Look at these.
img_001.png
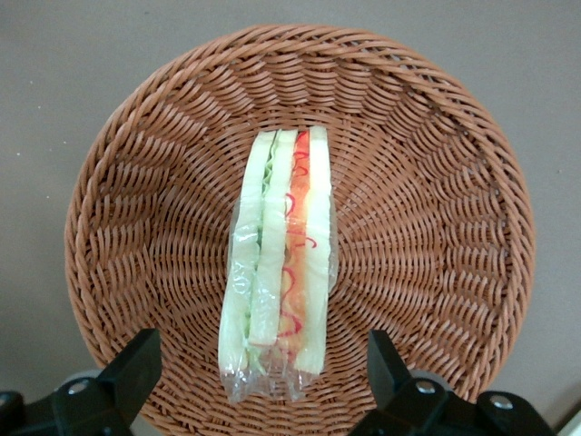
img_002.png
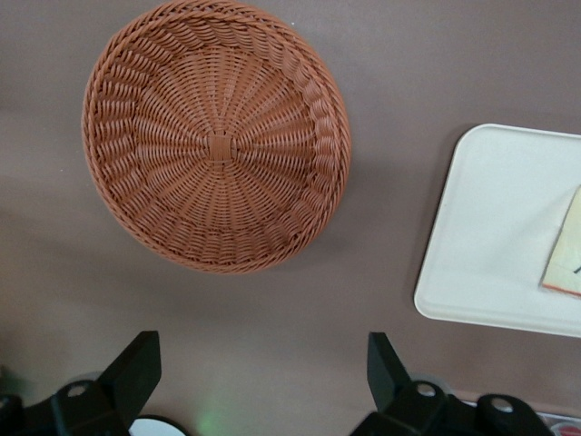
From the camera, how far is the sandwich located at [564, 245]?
About 45.2 centimeters.
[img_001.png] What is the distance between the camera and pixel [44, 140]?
About 25.9 centimeters.
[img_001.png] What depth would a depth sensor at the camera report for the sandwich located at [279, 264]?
About 16.6 centimeters.
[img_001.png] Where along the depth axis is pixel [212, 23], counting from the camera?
About 24.6 centimeters.
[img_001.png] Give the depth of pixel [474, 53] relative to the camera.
About 25.2 centimeters.
